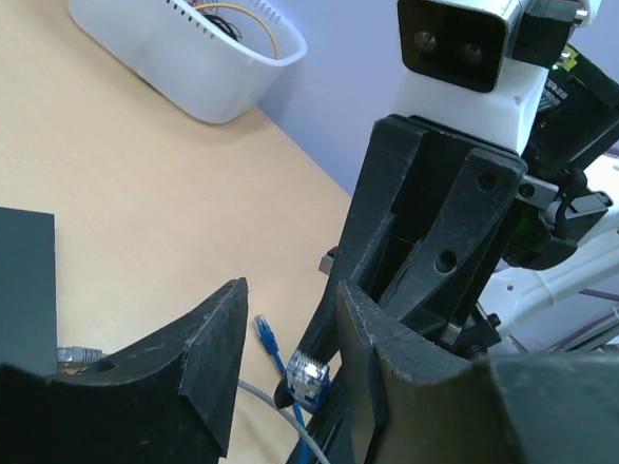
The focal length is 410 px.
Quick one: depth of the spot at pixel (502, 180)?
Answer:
approx. 15.2 centimetres
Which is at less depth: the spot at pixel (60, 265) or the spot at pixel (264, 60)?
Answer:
the spot at pixel (60, 265)
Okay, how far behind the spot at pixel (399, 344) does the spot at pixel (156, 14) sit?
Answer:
approx. 45.9 centimetres
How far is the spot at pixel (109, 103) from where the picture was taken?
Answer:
approx. 54.4 centimetres
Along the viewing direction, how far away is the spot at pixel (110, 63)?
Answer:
approx. 60.2 centimetres
